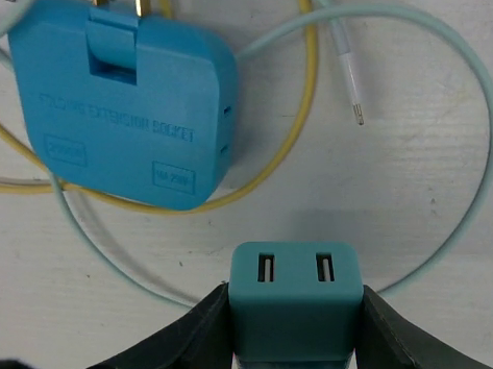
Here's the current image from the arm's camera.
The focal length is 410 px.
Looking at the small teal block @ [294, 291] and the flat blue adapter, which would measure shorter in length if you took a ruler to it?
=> small teal block
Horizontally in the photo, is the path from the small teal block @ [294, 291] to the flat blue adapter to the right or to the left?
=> left
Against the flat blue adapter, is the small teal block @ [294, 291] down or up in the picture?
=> down
